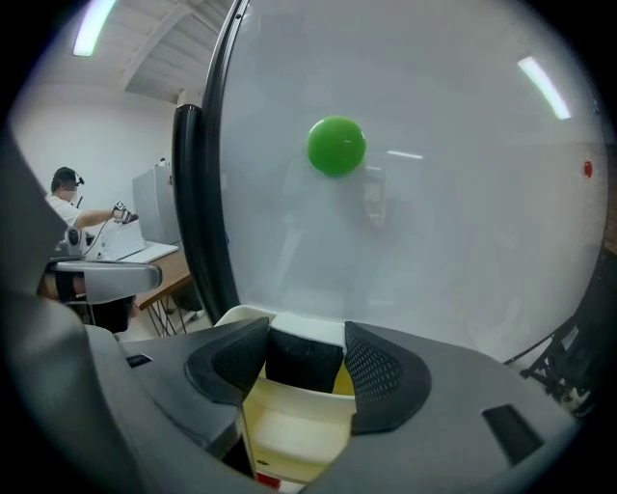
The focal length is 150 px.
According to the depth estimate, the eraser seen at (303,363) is 84 mm from the camera.
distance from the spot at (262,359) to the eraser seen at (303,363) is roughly 29 mm
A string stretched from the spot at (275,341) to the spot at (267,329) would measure 10 mm.
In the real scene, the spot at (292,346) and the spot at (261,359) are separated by 25 mm, point to point.
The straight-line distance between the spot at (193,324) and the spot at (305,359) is 1872 mm.
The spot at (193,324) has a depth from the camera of 1236 mm.
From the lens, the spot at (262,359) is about 86 mm away.
